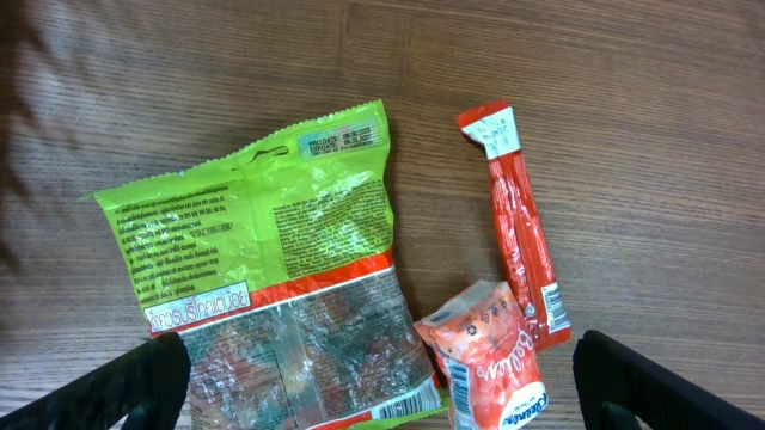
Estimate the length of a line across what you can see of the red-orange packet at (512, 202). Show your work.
Actual span: about 15.1 cm
Edge pixels: (482, 106), (557, 342)
Apparent span = sqrt((557 - 482)^2 + (342 - 106)^2) = 248 px
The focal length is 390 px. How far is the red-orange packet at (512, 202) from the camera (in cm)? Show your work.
Depth = focal length * actual span / apparent span = 390 * 15.1 / 248 = 23.7 cm
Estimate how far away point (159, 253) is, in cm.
18.1
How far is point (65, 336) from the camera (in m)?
0.196
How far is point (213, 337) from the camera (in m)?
0.180
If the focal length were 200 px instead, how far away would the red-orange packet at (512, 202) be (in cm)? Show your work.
Depth = focal length * actual span / apparent span = 200 * 15.1 / 248 = 12.2 cm
